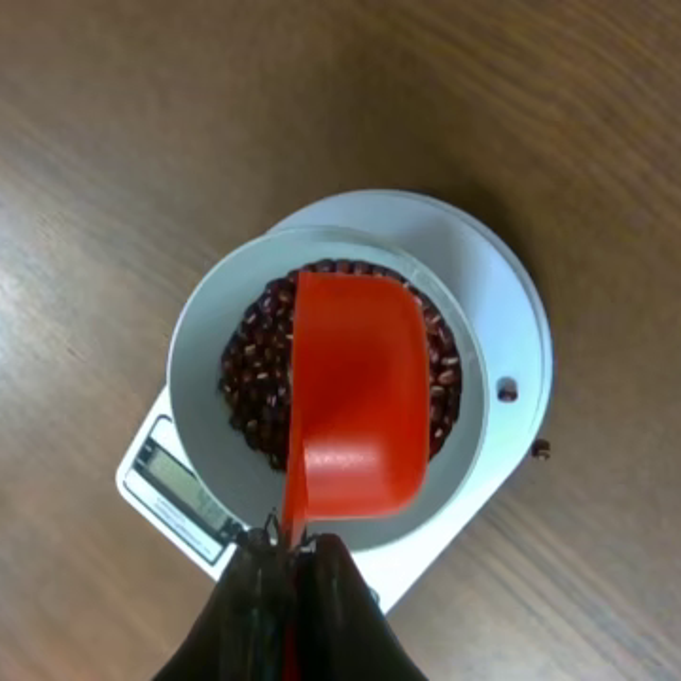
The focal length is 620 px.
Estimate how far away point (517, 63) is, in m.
0.266
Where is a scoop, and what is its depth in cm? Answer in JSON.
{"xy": [360, 367], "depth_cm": 12.1}
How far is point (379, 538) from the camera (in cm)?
22.1
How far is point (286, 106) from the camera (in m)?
0.300
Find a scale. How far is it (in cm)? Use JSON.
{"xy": [419, 224], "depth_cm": 24.8}
